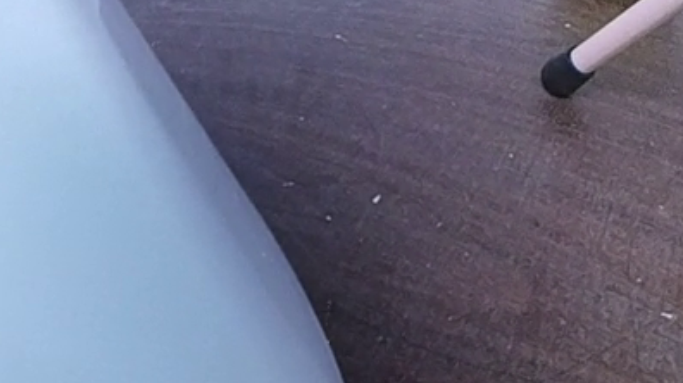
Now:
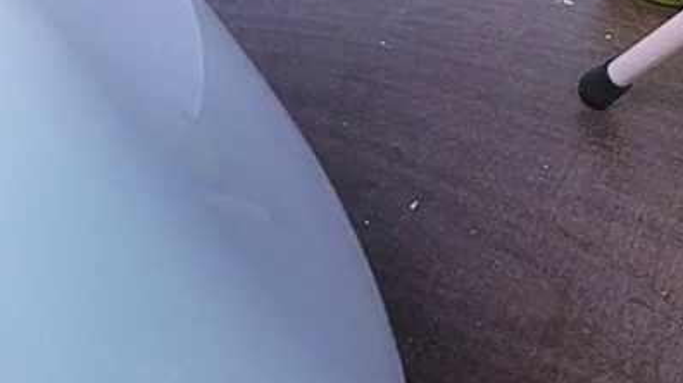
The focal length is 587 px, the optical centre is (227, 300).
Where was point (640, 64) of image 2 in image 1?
[603, 51]
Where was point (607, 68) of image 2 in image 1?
[570, 55]
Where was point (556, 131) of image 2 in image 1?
[519, 120]
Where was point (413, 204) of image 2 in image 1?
[375, 198]
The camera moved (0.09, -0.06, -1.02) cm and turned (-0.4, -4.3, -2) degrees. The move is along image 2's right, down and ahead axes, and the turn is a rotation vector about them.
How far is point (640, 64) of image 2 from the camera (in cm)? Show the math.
Same point in image 1: (603, 51)
Lens distortion: too large to triangulate
Depth ≈ 19.7 cm
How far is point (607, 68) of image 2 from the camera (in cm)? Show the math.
Same point in image 1: (570, 55)
Lens distortion: too large to triangulate
Depth ≈ 21.8 cm
